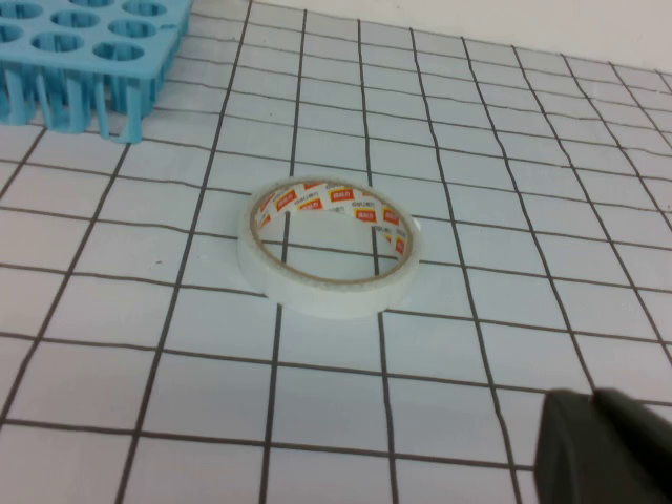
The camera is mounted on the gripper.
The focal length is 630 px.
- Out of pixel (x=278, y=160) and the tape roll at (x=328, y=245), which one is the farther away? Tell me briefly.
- Depth comparison of pixel (x=278, y=160) and the tape roll at (x=328, y=245): the farther is pixel (x=278, y=160).
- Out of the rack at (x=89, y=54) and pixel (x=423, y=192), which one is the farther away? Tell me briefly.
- Depth comparison of the rack at (x=89, y=54) and pixel (x=423, y=192): the farther is pixel (x=423, y=192).
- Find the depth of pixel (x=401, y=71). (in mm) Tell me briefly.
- Pixel (x=401, y=71) lies at roughly 516 mm from the camera.
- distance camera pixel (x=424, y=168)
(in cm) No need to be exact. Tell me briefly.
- In camera coordinates, pixel (x=424, y=168) has a depth of 41 cm.
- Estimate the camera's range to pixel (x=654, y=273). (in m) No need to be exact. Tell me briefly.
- The distance between the lens and pixel (x=654, y=273) is 0.37 m.
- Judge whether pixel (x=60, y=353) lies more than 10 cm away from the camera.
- Yes
